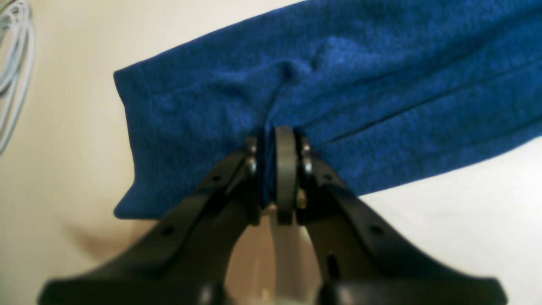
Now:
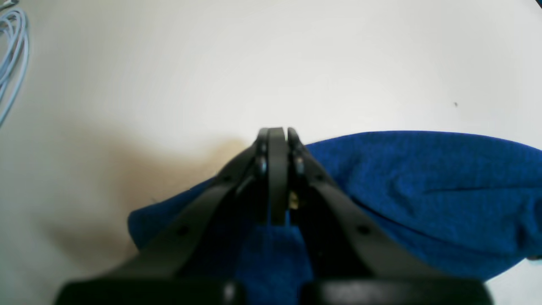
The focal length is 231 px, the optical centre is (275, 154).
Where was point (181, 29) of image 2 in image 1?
out of view
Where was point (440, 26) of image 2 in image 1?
out of view
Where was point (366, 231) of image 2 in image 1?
on the gripper
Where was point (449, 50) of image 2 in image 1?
out of view
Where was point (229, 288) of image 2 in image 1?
on the gripper
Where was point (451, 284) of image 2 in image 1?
on the gripper
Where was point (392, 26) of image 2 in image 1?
out of view
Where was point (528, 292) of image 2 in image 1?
out of view
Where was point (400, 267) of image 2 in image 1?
on the gripper
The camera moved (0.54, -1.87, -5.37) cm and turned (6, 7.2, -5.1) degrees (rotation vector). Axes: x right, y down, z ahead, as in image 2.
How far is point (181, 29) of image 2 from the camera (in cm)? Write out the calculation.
Match in image 1: out of view, so can't triangulate
Depth by eye ≈ 19.1 cm
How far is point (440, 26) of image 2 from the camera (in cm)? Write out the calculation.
Match in image 1: out of view, so can't triangulate
Depth by eye ≈ 15.6 cm
